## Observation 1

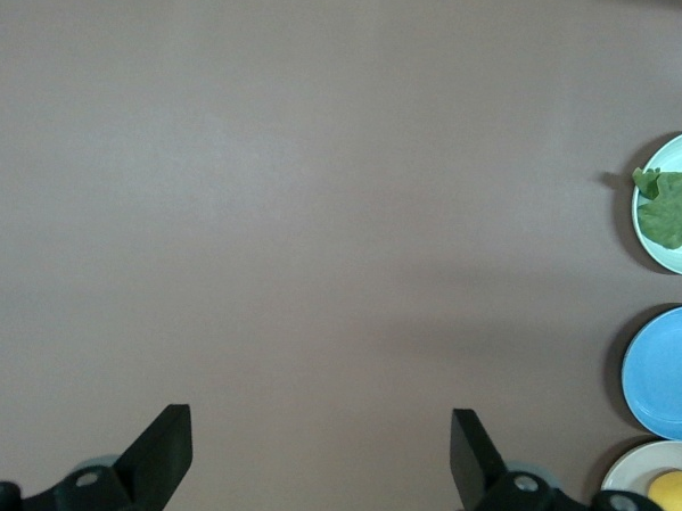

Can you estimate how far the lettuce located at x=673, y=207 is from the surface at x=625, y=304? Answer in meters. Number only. 0.146
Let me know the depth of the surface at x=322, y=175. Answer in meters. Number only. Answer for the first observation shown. 0.603
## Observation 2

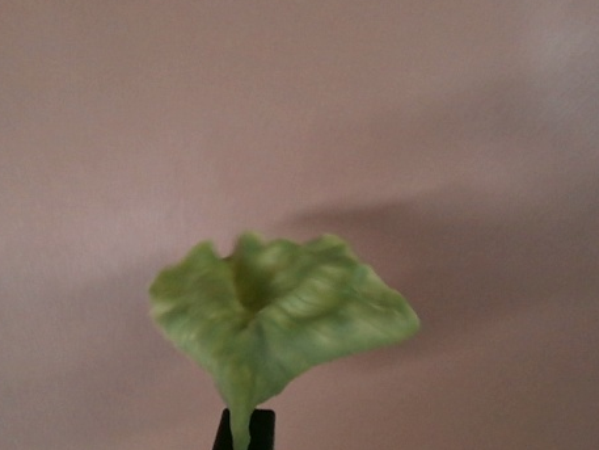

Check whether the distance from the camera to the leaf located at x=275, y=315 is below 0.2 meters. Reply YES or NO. YES
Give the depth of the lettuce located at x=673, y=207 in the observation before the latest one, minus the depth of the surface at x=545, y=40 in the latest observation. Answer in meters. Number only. 0.309
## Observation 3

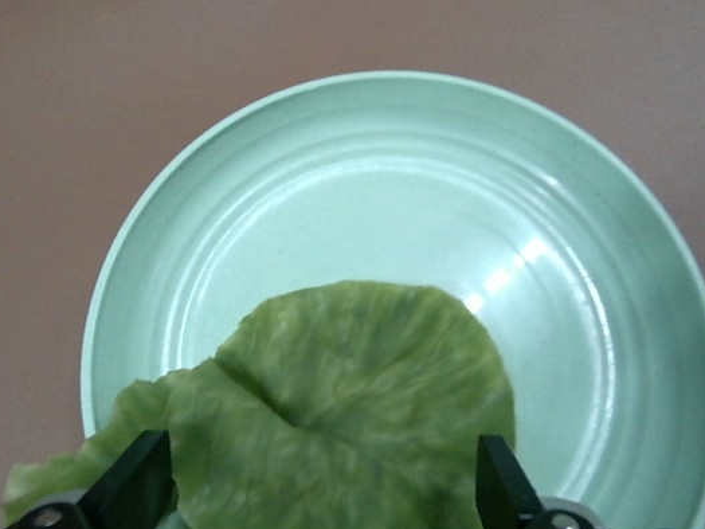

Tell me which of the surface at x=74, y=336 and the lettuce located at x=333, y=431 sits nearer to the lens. lettuce located at x=333, y=431
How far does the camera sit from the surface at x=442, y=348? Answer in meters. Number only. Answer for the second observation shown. 0.295
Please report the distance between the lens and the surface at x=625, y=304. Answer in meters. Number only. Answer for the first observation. 0.616
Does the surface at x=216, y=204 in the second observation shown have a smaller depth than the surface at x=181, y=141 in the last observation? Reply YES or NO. NO
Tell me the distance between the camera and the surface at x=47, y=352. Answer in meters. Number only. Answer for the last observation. 0.186
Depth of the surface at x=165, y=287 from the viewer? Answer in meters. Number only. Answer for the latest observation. 0.183
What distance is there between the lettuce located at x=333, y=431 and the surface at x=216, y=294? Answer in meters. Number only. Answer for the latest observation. 0.064
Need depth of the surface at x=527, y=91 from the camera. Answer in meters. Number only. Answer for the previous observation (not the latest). 0.283
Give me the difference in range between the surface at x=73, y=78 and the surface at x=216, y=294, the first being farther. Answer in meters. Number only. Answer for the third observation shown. 0.043
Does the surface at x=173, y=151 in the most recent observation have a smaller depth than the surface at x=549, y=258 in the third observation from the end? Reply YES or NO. YES
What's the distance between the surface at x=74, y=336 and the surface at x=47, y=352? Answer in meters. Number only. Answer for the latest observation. 0.010
